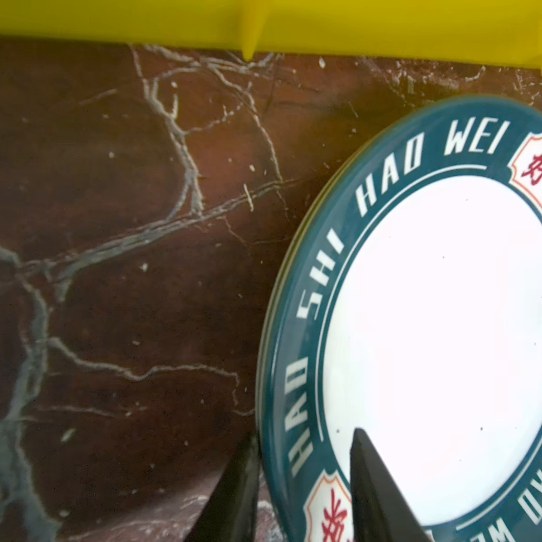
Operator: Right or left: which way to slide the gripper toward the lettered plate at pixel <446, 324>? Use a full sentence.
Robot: Compared with the jaws, the lettered plate at pixel <446, 324> is off to the right.
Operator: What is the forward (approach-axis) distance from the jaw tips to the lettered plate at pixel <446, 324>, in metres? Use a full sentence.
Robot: Depth-wise, along the approach, the lettered plate at pixel <446, 324> lies in front of the fingers by 0.049 metres.
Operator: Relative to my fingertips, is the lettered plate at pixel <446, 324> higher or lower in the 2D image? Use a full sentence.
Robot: In the 2D image, the lettered plate at pixel <446, 324> appears higher than the fingertips.
